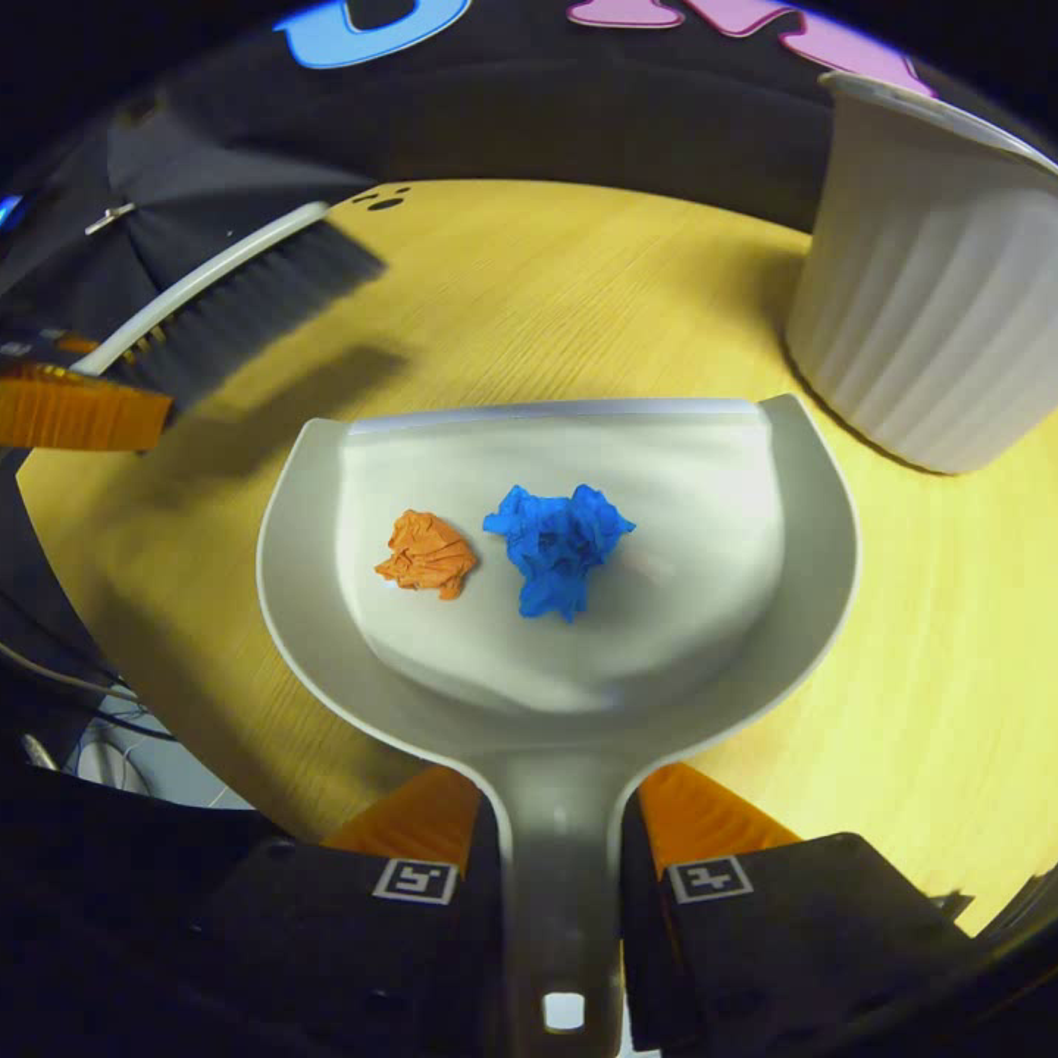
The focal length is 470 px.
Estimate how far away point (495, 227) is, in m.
0.328
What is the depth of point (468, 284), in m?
0.285
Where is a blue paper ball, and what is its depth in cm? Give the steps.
Position in the image: (554, 545)
Edges: (494, 513), (593, 571)
Size in the image = √((593 − 494)² + (571 − 513)²) = 115 px
Actual size ≈ 4.4 cm
Distance = focal length × actual size ÷ size in the image = 470 × 4.4 ÷ 115 = 18.0 cm
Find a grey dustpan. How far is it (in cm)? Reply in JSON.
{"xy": [554, 661], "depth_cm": 16.0}
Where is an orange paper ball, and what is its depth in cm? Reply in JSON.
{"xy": [426, 553], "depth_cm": 17.3}
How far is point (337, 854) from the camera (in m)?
0.066
